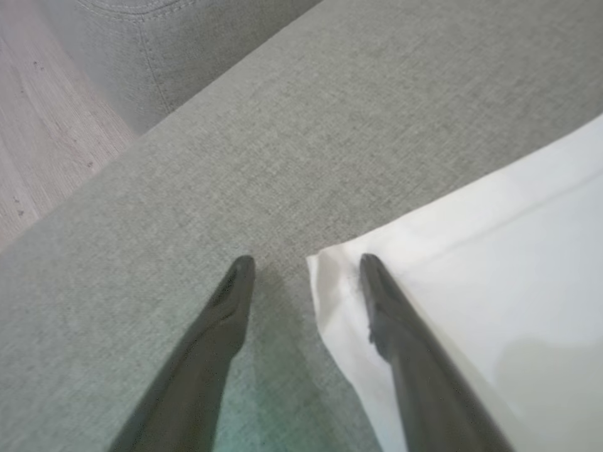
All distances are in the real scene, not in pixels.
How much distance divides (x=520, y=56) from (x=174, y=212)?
5.92 inches

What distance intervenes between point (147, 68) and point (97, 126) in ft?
1.580

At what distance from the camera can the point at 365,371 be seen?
8.8cm

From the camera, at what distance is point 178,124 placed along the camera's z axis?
5.61 inches

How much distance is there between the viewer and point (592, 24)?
11.9 cm

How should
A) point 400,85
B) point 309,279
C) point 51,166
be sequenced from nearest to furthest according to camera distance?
1. point 309,279
2. point 400,85
3. point 51,166

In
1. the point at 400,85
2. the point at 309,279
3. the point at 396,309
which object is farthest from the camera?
the point at 400,85

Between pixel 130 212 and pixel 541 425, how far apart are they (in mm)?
157

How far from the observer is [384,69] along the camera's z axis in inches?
5.08

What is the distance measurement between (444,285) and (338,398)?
0.156ft

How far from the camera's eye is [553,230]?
9.2cm

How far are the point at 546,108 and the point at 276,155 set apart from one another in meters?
0.101

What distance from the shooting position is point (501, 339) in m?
0.087

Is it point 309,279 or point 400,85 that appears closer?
point 309,279

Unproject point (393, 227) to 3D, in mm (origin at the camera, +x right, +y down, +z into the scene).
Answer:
(31, 1, 103)

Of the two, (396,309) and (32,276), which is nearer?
(396,309)

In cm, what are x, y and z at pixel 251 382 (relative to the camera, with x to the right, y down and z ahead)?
(-1.6, 4.9, 9.4)

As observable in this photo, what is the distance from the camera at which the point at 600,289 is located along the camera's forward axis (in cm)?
8.6

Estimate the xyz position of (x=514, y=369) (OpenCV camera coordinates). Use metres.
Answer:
(0.061, 0.041, 0.083)

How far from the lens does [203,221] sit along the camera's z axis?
0.118 m

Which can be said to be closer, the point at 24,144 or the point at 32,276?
the point at 32,276

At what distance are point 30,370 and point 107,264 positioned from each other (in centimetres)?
4.7

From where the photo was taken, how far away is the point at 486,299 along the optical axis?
0.091 meters
